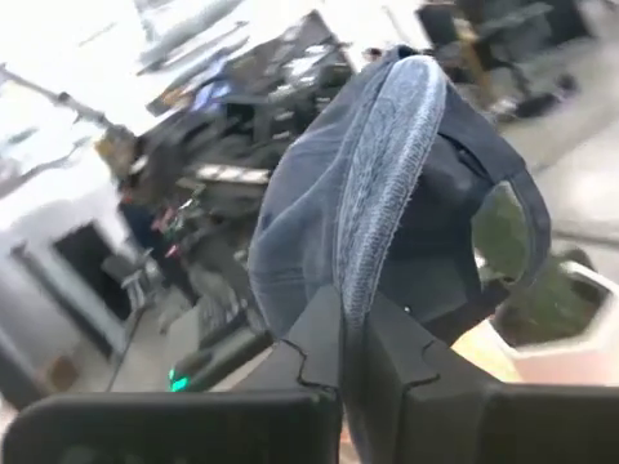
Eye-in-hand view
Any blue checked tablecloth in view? No.
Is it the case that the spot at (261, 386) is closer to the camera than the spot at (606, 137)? Yes.
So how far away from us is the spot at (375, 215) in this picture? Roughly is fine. 94 mm.
